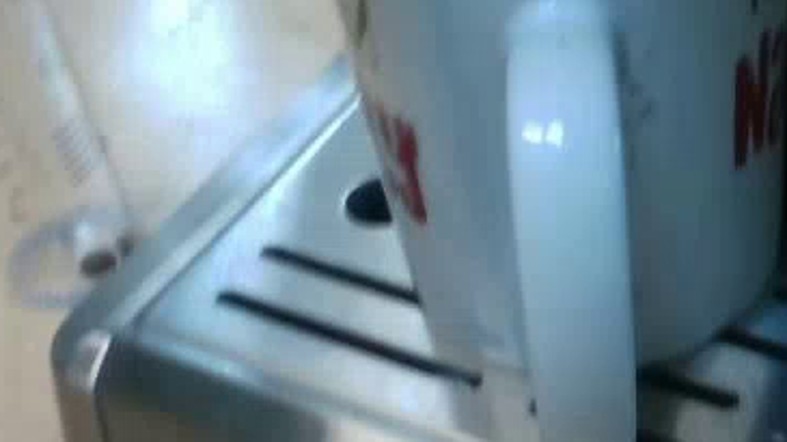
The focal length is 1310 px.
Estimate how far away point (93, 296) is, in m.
0.293
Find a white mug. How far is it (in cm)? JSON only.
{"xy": [572, 63], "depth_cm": 18.6}
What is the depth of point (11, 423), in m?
0.341
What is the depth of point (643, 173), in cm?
22.0
